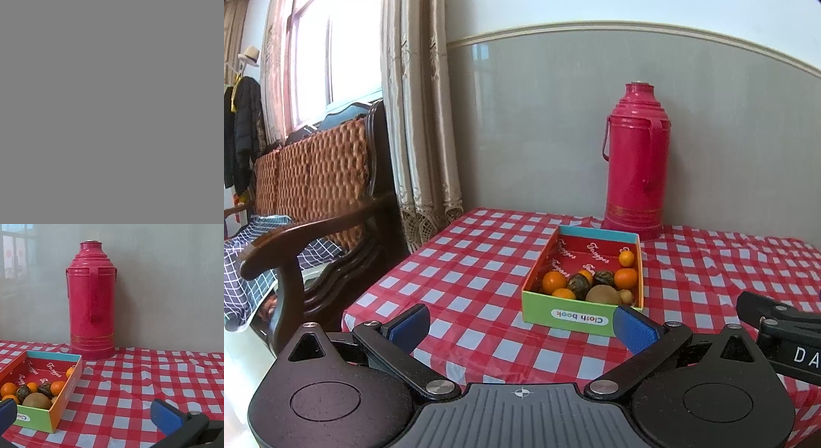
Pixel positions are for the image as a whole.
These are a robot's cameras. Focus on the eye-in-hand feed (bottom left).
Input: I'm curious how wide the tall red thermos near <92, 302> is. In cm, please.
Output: About 13.8 cm
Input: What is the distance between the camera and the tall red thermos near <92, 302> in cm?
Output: About 55.6 cm
